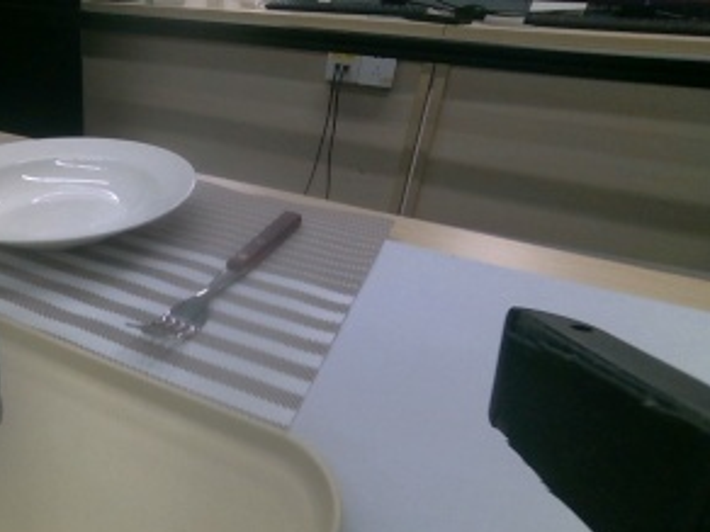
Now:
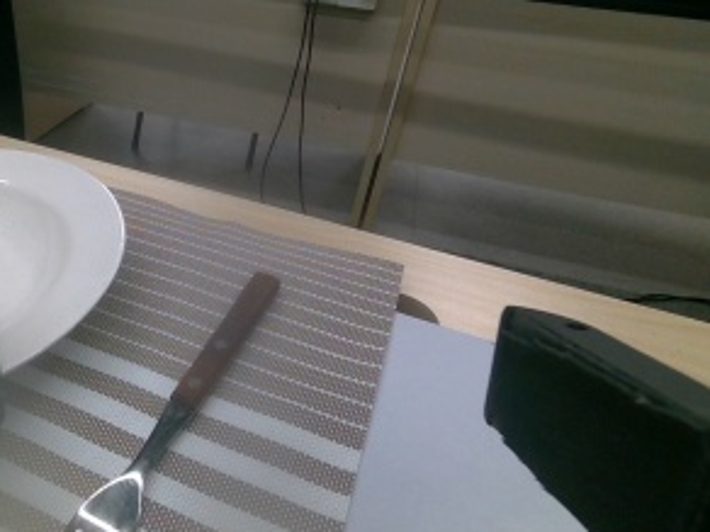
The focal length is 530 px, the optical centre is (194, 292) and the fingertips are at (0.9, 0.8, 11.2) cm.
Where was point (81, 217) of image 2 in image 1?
[165, 174]
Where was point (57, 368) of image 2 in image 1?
[147, 253]
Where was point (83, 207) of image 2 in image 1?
[168, 170]
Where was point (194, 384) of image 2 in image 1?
[243, 257]
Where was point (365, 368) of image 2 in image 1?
[360, 262]
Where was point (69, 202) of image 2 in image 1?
[158, 169]
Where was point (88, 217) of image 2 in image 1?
[170, 174]
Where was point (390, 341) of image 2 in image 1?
[380, 252]
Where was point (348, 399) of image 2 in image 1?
[347, 275]
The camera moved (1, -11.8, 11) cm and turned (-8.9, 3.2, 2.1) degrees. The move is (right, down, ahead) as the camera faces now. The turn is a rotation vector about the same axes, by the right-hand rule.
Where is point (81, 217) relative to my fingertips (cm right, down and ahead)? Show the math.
Match in image 1: (165, 174)
Lens distortion: small
With the camera's turn undone = (165, 174) rotated by (8.9, -3.2, -2.1) degrees = (127, 85)
Shift in y = 85 - 217 = -132 px
Pixels from centre = 85 - 292 = -207 px
Depth = (focal length * move down - pixels from centre * move ahead) / shift = (530 * (-11.8) - (-207) * 11) / (-132) = (-6254 - (-2277)) / (-132) = -3977 / (-132) = 30.1 cm
Right of the camera = (x - centre x) * depth / focal length = (81 - 194) * 30.1 / 530 = -6.4 cm
Down from the camera = (y - centre y) * depth / focal length = (217 - 292) * 30.1 / 530 = -4.3 cm
From the fingertips = (right, down, depth) - fingertips = (-6.4, -4.3, 30.1) - (0.9, 0.8, 11.2) = (-7.3, -5.1, 18.9) cm
Between the fingers? no
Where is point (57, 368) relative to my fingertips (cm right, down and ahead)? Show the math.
Match in image 1: (147, 253)
Lens distortion: small
With the camera's turn undone = (147, 253) rotated by (8.9, -3.2, -2.1) degrees = (112, 170)
Shift in y = 170 - 368 = -198 px
Pixels from centre = 170 - 292 = -122 px
Depth = (focal length * move down - pixels from centre * move ahead) / shift = (530 * (-11.8) - (-122) * 11) / (-198) = (-6254 - (-1342)) / (-198) = -4912 / (-198) = 24.8 cm
Right of the camera = (x - centre x) * depth / focal length = (57 - 194) * 24.8 / 530 = -6.4 cm
Down from the camera = (y - centre y) * depth / focal length = (368 - 292) * 24.8 / 530 = 3.6 cm
From the fingertips = (right, down, depth) - fingertips = (-6.4, 3.6, 24.8) - (0.9, 0.8, 11.2) = (-7.3, 2.8, 13.6) cm
Between the fingers? no
